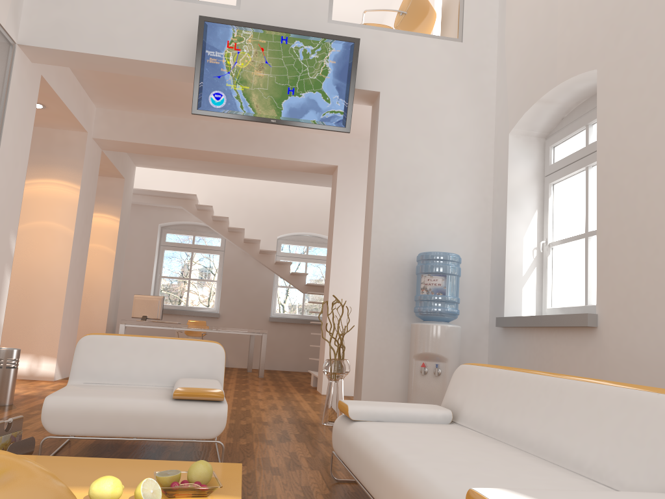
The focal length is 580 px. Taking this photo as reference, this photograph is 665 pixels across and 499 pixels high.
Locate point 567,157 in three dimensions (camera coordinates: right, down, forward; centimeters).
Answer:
(192, -75, 472)

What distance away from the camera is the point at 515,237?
16.3ft

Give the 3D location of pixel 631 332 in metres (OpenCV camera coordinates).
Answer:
(1.68, 0.47, 3.24)

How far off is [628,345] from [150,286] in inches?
364

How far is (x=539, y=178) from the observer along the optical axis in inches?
200

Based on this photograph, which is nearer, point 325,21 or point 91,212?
point 325,21

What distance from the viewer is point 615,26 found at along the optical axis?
144 inches

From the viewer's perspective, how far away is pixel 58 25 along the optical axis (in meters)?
4.94

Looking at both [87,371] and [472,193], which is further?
[472,193]

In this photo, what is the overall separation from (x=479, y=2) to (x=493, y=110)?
1087 millimetres

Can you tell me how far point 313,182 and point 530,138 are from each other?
5481 millimetres

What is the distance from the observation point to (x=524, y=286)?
4931 mm

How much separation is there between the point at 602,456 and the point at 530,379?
0.61m

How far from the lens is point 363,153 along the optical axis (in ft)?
25.5

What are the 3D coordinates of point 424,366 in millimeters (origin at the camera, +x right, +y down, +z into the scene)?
(733, 935, 4595)

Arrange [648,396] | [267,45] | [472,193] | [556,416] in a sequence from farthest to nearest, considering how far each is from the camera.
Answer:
[472,193]
[267,45]
[556,416]
[648,396]

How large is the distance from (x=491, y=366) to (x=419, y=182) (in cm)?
270

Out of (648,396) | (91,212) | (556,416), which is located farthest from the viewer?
(91,212)

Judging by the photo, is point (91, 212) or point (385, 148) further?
point (91, 212)

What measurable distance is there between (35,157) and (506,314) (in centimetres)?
570

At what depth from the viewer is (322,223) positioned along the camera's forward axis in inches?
457

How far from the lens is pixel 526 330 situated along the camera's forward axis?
14.6 feet

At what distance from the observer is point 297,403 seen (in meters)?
6.15
